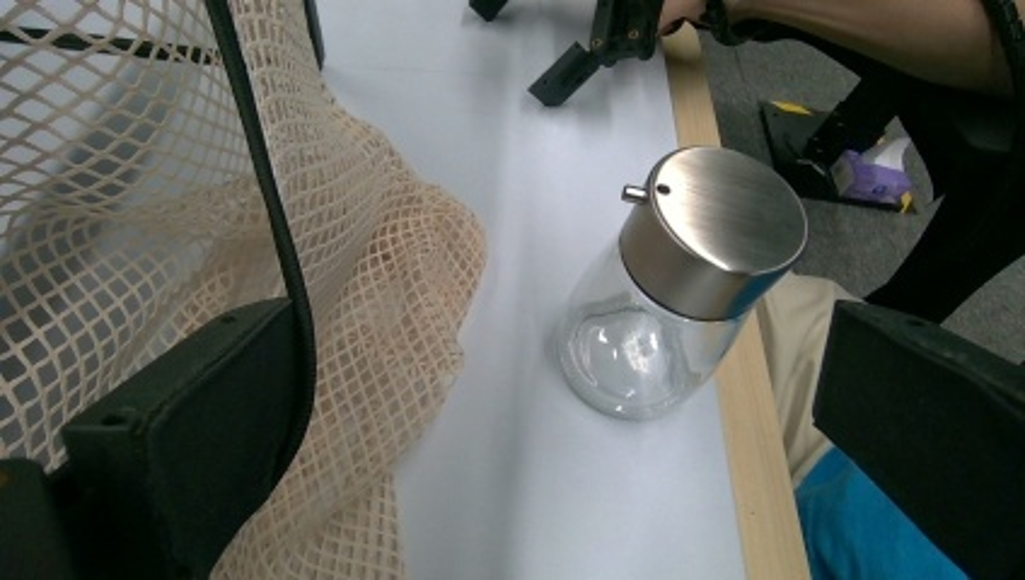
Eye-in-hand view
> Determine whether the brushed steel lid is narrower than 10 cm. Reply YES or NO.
YES
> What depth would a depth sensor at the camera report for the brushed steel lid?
about 15.0 cm
